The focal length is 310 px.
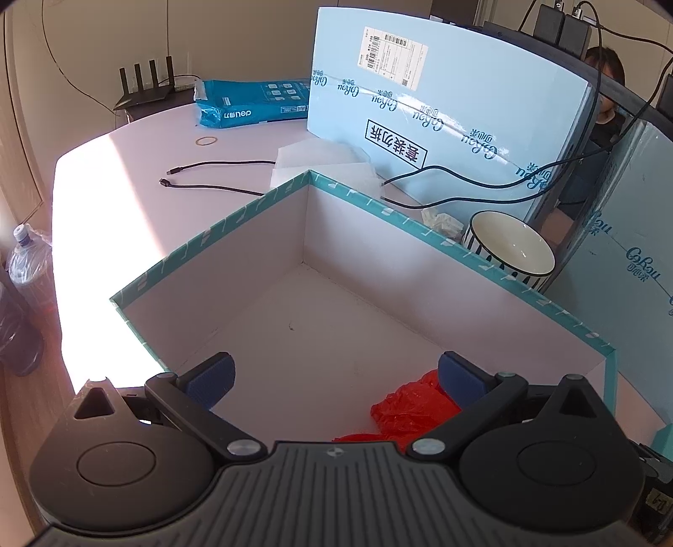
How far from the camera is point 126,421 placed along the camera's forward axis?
61 mm

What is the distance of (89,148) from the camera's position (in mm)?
526

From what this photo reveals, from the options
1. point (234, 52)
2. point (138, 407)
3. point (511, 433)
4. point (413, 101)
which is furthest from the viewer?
point (234, 52)

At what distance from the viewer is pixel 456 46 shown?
286 millimetres

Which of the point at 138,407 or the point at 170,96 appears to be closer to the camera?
the point at 138,407

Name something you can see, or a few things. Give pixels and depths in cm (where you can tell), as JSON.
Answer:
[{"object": "crumpled red plastic bag", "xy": [404, 410], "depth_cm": 20.5}, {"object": "teal open box", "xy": [210, 240], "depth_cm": 20.5}, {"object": "black cable", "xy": [210, 185]}]

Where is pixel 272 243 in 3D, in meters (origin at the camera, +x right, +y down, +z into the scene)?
(-0.055, -0.034, 0.275)

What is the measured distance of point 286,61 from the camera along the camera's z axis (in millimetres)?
1679

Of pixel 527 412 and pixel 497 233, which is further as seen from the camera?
pixel 497 233

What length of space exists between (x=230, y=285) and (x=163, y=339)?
7.4 centimetres

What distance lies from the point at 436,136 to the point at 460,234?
0.460 feet

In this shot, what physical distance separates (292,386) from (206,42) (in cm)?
186.9

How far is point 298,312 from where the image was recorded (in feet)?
0.999

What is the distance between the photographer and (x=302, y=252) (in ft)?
1.094

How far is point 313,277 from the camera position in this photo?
0.335 m

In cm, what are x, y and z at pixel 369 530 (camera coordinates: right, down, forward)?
(0.5, 3.9, 3.8)

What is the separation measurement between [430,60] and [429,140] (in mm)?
117

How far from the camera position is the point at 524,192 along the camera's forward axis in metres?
0.313
